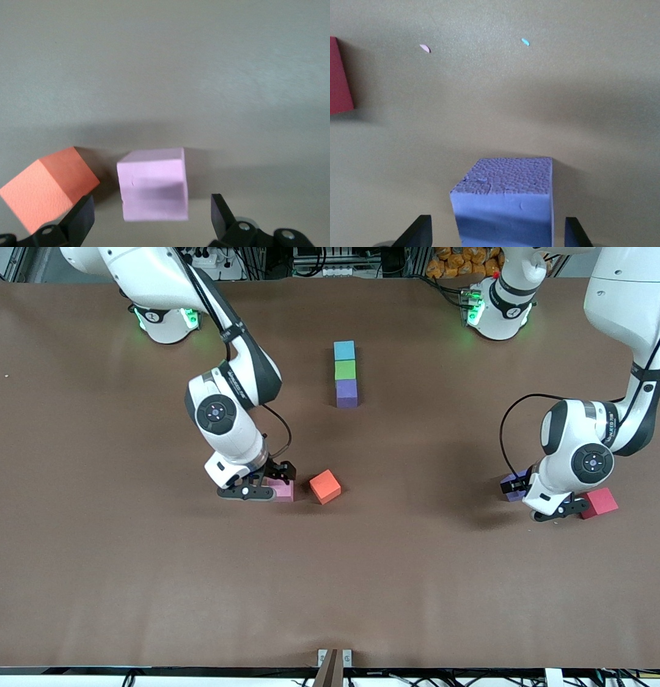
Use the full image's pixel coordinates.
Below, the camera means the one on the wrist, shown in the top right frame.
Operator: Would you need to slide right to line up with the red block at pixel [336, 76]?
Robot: no
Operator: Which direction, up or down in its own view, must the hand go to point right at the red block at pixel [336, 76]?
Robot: The answer is up.
